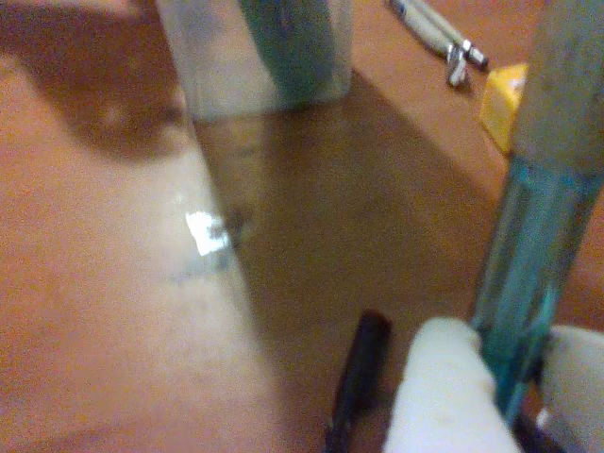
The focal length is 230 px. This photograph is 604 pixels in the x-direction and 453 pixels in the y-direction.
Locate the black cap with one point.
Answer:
(363, 363)

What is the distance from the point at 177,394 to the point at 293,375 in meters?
0.05

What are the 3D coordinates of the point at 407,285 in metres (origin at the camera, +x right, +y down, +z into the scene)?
(0.055, 0.029, 0.114)

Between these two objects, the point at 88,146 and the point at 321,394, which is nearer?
the point at 321,394

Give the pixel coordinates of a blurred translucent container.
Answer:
[255, 52]

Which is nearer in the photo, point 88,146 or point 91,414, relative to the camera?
point 91,414

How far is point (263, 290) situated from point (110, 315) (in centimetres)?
7.4

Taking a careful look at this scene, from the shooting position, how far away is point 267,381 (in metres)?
0.10

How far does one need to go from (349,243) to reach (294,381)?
69 millimetres

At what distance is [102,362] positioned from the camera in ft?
0.34

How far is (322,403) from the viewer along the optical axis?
0.10m

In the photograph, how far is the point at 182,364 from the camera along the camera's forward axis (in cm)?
10.5

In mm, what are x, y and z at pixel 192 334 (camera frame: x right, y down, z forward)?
(-48, 51, 109)

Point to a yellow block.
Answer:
(501,103)

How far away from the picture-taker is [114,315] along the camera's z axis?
0.11 m

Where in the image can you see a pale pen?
[434,28]

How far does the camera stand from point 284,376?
103mm

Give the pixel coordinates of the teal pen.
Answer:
(523,264)

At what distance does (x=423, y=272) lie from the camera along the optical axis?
115 millimetres

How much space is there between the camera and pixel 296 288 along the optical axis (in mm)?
114

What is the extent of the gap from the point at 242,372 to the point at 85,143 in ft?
0.52
